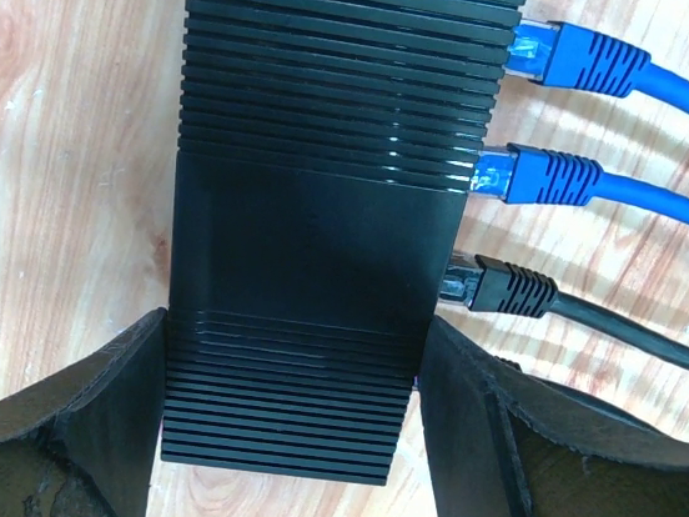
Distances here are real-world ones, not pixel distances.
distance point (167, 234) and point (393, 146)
about 77 mm

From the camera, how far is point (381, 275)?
about 127 mm

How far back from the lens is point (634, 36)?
about 154 mm

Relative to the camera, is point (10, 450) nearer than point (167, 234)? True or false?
true

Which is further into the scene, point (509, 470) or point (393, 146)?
point (393, 146)

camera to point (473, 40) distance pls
about 109 mm

